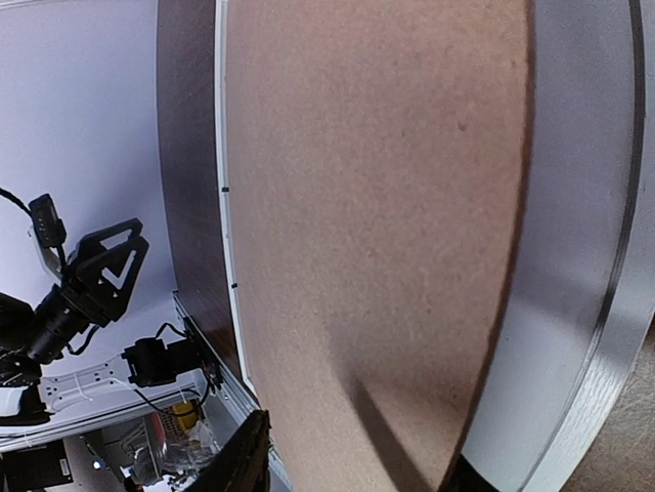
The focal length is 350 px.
**Would you say point (462, 327) sits under 43 millimetres away from the camera?**
Nope.

**Given point (496, 465) and point (48, 233), return the one closer to the camera. Reply in plain English.**
Point (496, 465) is closer.

**Is it point (524, 296) or point (474, 453) that's closer to the camera? Reply in plain English.**
Point (524, 296) is closer to the camera.

